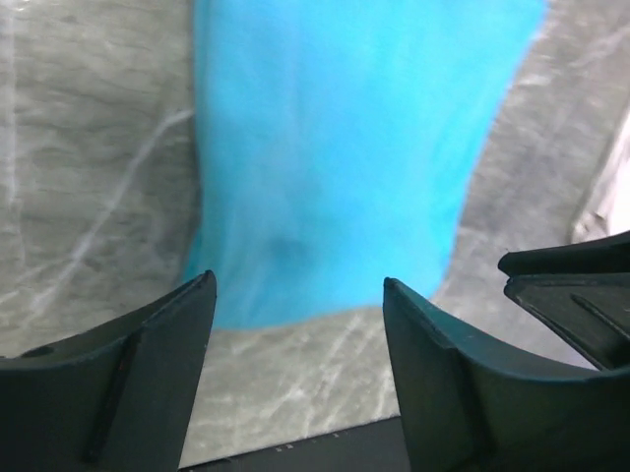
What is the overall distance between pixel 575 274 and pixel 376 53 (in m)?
0.168

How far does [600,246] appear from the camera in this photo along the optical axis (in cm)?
24.0

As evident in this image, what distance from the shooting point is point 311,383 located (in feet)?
1.001

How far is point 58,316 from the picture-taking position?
17.9 centimetres

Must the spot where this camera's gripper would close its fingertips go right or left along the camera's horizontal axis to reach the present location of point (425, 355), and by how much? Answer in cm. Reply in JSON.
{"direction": "right", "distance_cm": 3.3}

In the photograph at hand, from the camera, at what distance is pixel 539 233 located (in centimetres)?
44.4

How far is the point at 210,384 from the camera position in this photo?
0.811 feet

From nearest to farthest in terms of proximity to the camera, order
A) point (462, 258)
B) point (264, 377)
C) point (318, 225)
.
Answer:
point (318, 225) → point (264, 377) → point (462, 258)

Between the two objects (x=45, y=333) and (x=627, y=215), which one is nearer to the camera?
(x=45, y=333)

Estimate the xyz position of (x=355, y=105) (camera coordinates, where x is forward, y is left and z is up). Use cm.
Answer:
(21.1, -2.3, 7.3)

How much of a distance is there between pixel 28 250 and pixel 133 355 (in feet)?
0.384

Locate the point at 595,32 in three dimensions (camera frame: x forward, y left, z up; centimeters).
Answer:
(35.4, -26.1, 19.1)

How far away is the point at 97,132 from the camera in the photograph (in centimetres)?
16.1

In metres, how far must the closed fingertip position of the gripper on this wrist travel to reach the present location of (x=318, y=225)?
0.084

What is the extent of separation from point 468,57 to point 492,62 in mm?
26

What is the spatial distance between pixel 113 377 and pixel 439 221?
257 mm

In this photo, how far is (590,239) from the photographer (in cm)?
49.4

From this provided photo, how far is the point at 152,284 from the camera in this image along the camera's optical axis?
0.655ft

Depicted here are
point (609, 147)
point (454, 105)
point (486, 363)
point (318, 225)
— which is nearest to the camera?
point (486, 363)

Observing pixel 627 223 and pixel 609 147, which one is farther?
pixel 627 223

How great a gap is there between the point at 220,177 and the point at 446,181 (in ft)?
0.540

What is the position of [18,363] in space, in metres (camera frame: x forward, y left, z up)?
(0.063, 0.049, -0.021)

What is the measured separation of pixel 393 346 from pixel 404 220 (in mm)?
148

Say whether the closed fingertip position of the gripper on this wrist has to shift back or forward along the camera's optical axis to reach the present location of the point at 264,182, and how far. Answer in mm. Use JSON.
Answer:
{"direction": "forward", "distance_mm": 53}

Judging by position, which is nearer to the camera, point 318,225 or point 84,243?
point 84,243

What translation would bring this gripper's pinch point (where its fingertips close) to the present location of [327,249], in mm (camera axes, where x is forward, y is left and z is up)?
(90, -14, 11)

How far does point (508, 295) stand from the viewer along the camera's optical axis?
232 millimetres
